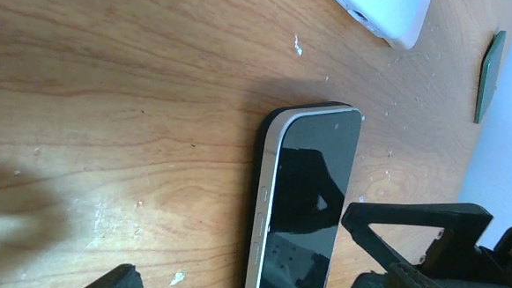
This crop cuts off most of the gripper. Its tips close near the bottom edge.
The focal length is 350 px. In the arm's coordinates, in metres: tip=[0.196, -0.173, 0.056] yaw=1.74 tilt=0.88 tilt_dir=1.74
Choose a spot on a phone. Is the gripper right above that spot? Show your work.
Phone: pixel (307, 144)
Going straight down, the gripper lands at: (156, 218)
Gap right in the picture ≈ 0.066 m
Gap up in the picture ≈ 0.013 m
Picture right, in the arm's axes = (cos(yaw), sin(yaw)) = (cos(1.74), sin(1.74)) = (-0.168, 0.986)
Picture up, in the arm's axes = (-sin(yaw), cos(yaw)) = (-0.986, -0.168)
Move = gap right * picture right + gap up * picture up = 0.066 * (-0.168, 0.986) + 0.013 * (-0.986, -0.168) = (-0.024, 0.063) m
New position = tip + move = (0.196, -0.173) + (-0.024, 0.063) = (0.172, -0.110) m
Distance to move = sqrt((-0.024)^2 + 0.063^2) = 0.067 m
Lined up (within 0.02 m)? 0.067 >= 0.02, so no
